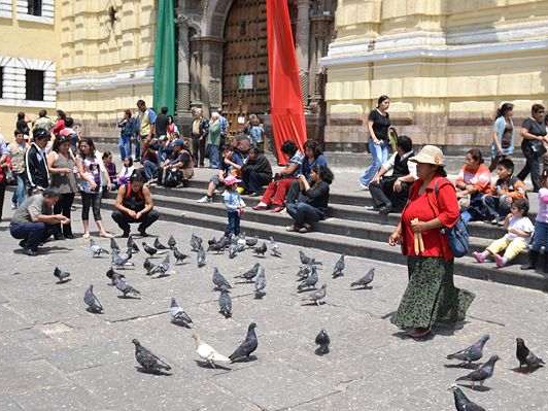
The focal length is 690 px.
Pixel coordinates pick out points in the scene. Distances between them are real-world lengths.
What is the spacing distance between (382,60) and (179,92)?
8456mm

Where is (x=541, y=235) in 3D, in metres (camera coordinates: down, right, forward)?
(0.32, 2.89, 7.55)

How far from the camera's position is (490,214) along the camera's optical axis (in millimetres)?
9115

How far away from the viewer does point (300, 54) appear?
58.4 feet

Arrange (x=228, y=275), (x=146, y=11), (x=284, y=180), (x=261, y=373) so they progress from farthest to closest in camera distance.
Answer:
(x=146, y=11)
(x=284, y=180)
(x=228, y=275)
(x=261, y=373)

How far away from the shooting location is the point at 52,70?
28699mm

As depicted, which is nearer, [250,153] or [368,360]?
[368,360]

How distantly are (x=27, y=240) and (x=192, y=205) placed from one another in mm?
4306

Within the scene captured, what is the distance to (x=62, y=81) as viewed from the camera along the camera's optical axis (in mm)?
27836

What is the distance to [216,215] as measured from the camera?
498 inches

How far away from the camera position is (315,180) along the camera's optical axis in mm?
10701

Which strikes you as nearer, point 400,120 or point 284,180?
point 284,180

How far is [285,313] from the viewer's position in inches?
262

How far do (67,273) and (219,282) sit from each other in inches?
70.6

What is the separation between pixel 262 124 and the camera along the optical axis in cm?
1886

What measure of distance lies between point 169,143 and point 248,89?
5.49 meters

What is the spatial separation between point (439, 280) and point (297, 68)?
368 inches

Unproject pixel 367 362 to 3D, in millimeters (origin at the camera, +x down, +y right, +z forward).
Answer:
(1202, 715, 5330)

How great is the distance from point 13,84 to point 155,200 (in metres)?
17.0

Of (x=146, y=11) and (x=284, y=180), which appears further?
(x=146, y=11)

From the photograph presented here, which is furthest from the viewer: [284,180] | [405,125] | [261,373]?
[405,125]

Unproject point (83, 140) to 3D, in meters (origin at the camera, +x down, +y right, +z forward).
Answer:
(-1.05, -3.08, 11.18)

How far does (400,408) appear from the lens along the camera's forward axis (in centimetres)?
446
